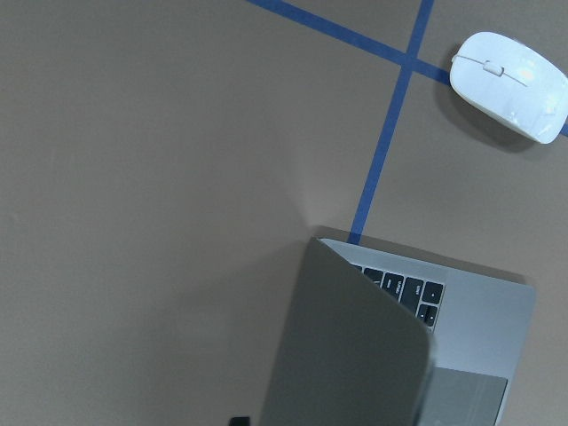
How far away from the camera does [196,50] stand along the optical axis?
28.6cm

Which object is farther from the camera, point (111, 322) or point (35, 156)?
point (111, 322)

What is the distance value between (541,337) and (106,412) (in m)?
0.370

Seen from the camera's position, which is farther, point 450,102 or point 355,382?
point 450,102

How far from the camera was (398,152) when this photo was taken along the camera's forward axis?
0.326m

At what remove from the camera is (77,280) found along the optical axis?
28.3cm

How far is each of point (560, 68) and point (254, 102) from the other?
264mm

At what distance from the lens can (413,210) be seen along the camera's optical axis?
1.090 feet

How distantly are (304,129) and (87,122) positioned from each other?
0.494 ft

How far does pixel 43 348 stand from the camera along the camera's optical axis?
283 millimetres

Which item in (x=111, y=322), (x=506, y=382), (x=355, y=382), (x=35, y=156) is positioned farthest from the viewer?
(x=506, y=382)

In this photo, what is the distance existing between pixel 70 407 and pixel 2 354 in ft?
0.195

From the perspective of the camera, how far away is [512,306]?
1.160 ft

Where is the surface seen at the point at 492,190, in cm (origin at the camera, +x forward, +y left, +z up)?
(34.5, -17.4, 2.0)

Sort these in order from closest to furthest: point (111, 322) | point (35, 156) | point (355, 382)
point (355, 382) → point (35, 156) → point (111, 322)

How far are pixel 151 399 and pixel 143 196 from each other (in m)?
0.150

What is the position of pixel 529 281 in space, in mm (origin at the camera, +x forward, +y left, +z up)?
(361, -216, -59)

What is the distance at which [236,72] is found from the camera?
294 millimetres

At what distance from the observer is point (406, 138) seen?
326 millimetres

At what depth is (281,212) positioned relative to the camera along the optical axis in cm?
31.0

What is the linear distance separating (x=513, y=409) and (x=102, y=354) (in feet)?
1.164

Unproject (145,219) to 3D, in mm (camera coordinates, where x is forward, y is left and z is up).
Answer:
(289, 97, -3)

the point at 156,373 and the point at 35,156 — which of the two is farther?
the point at 156,373
